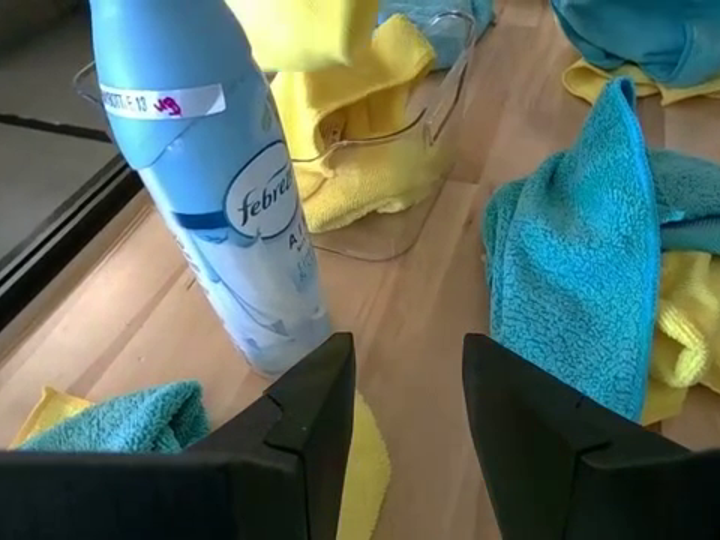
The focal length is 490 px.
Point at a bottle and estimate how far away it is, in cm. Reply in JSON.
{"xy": [188, 99], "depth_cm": 14.9}
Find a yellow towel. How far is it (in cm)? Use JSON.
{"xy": [584, 77], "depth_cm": 45.1}
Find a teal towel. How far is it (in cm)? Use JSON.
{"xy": [150, 420], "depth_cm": 21.4}
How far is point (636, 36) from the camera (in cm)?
43.2
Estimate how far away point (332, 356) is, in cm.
9.1
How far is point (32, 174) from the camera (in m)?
2.050
